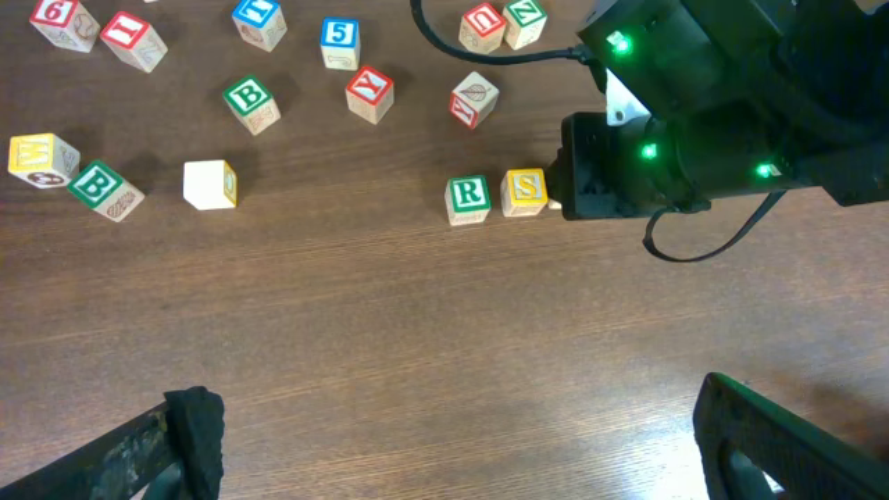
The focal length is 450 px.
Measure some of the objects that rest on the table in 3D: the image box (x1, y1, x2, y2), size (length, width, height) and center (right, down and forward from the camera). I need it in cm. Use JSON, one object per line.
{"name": "wooden alphabet block", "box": [68, 161, 144, 222], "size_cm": [3.2, 3.0, 3.3], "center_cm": [-25.9, -4.4, 34.7]}
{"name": "wooden alphabet block", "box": [8, 133, 81, 189], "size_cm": [3.3, 3.3, 3.2], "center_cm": [-31.0, -6.7, 35.0]}
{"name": "wooden alphabet block", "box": [183, 160, 238, 211], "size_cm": [3.4, 3.2, 3.1], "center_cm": [-18.3, -4.7, 35.6]}
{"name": "wooden alphabet block", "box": [446, 175, 492, 226], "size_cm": [3.4, 3.2, 3.0], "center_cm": [1.7, -3.9, 37.3]}
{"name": "wooden alphabet block", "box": [224, 75, 281, 136], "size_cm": [3.2, 3.2, 3.1], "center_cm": [-16.1, -11.9, 37.9]}
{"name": "wooden alphabet block", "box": [101, 11, 168, 74], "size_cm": [3.4, 3.1, 3.2], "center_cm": [-26.5, -17.5, 38.4]}
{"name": "wooden alphabet block", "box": [346, 67, 394, 125], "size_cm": [3.3, 3.3, 3.1], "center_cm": [-6.3, -13.0, 39.1]}
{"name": "wooden alphabet block", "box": [450, 72, 499, 129], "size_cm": [3.4, 3.3, 3.1], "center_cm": [2.6, -12.8, 39.9]}
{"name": "wooden alphabet block", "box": [321, 18, 361, 71], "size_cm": [3.3, 3.1, 3.1], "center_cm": [-9.1, -18.2, 40.3]}

